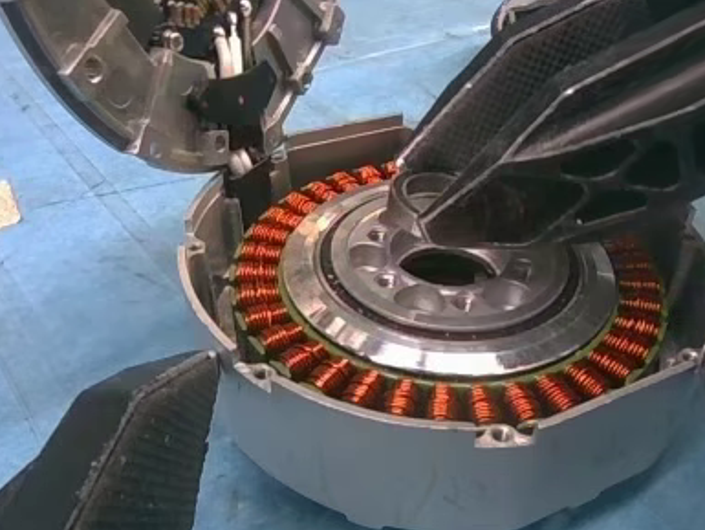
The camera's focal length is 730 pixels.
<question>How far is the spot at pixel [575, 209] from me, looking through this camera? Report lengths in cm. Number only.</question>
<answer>11</answer>
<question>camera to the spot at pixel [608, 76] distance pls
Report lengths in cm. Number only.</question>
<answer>10</answer>
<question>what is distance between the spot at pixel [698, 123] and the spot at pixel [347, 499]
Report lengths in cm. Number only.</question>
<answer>7</answer>
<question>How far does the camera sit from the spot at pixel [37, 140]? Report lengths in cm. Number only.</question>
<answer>23</answer>
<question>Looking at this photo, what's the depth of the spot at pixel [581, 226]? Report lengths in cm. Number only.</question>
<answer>11</answer>
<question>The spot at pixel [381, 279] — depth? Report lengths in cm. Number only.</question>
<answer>12</answer>
